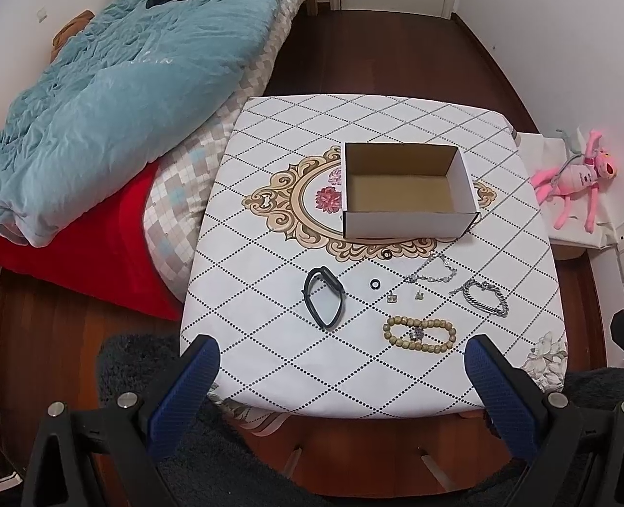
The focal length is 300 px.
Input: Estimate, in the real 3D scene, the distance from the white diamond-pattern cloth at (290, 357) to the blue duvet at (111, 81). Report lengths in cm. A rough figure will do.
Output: 56 centimeters
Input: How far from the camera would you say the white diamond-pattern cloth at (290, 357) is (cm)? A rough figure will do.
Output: 36 centimeters
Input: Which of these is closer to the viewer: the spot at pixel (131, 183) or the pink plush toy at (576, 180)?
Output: the spot at pixel (131, 183)
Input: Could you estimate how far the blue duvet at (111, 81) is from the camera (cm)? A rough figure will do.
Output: 38 centimeters
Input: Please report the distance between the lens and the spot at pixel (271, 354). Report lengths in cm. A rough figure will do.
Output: 36 centimeters
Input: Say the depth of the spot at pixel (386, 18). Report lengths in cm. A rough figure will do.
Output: 158 centimeters
